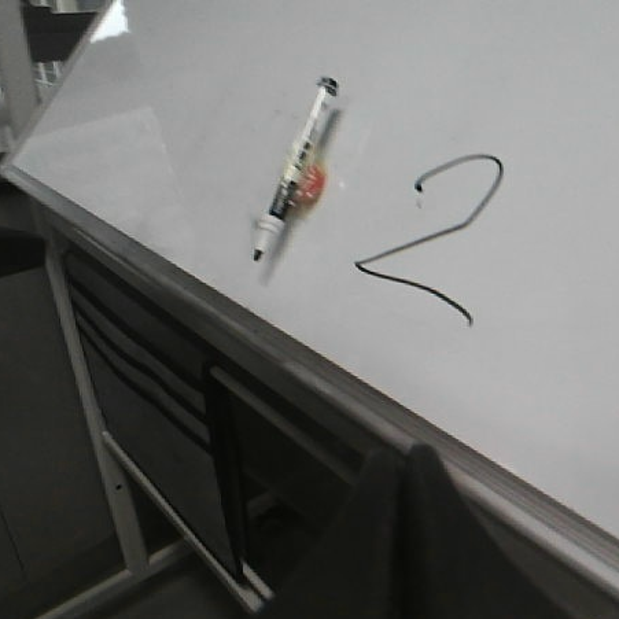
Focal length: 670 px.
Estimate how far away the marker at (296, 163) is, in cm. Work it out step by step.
True span ≈ 13.6 cm
Endpoints: (255, 260), (333, 78)
Span in pixels = √((333 − 255)² + (260 − 78)²) = 198 px
Depth = focal length × true span / span in pixels = 670 × 13.6 / 198 = 46.0 cm
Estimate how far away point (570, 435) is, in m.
0.29
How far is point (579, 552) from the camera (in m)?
0.27
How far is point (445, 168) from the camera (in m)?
0.40
